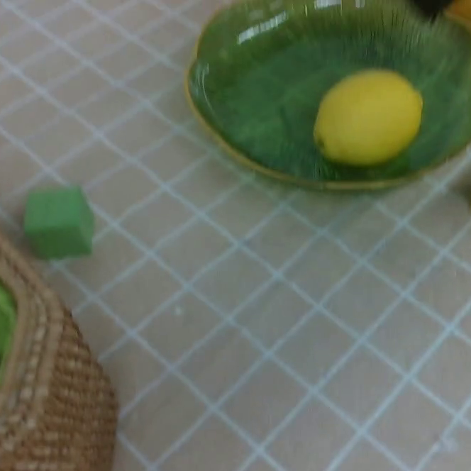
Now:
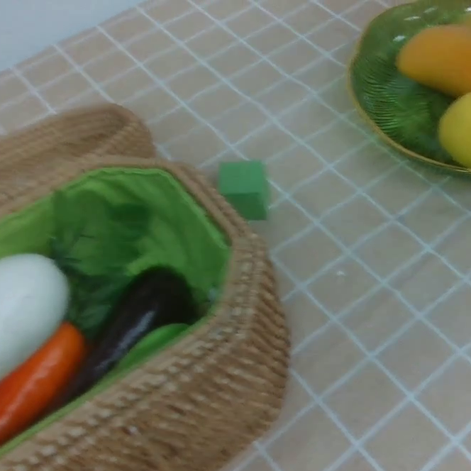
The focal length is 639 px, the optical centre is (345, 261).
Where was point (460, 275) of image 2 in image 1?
[312, 303]
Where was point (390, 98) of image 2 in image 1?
[235, 105]
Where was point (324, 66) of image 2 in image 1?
[158, 70]
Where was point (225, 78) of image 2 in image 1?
[40, 88]
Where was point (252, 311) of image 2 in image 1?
[45, 390]
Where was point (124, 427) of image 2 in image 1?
out of view
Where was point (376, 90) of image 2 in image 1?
[218, 95]
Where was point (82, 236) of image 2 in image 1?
out of view
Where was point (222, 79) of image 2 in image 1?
[37, 89]
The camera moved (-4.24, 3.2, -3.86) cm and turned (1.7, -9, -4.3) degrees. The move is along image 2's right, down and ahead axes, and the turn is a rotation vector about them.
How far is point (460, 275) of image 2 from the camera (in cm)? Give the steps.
Same point in image 1: (312, 303)
Lens distortion: small
Without the rotation = (312, 303) rotated by (-1.7, 9, 4.3) degrees = (409, 323)
Disparity in x = 409 − 460 = -51 px
Pixels from centre = 409 − 345 = 64 px
Depth = (focal length × move right − pixels from centre × move ahead) ÷ disparity = (639 × (-4.24) − 64 × (-3.86)) ÷ (-51) = (-2709.36 − (-247.04)) ÷ (-51) = -2462.32 ÷ (-51) = 48.3 cm
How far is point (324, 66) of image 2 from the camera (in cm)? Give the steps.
Same point in image 1: (158, 70)
Lens distortion: small
Without the rotation = (158, 70) rotated by (-1.7, 9, 4.3) degrees = (277, 87)
Disparity in x = 277 − 324 = -47 px
Pixels from centre = 277 − 345 = -68 px
Depth = (focal length × move right − pixels from centre × move ahead) ÷ disparity = (639 × (-4.24) − (-68) × (-3.86)) ÷ (-47) = (-2709.36 − 262.48) ÷ (-47) = -2971.84 ÷ (-47) = 63.2 cm
